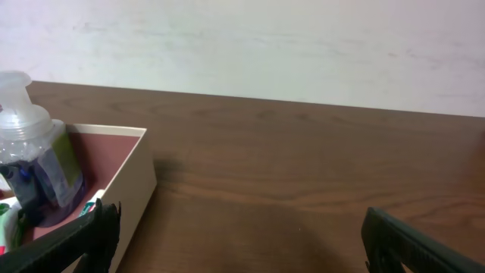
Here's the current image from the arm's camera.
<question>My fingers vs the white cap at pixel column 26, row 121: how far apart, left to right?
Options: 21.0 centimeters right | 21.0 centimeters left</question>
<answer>21.0 centimeters left</answer>
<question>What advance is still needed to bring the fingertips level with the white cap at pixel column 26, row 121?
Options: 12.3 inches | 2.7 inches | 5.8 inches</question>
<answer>5.8 inches</answer>
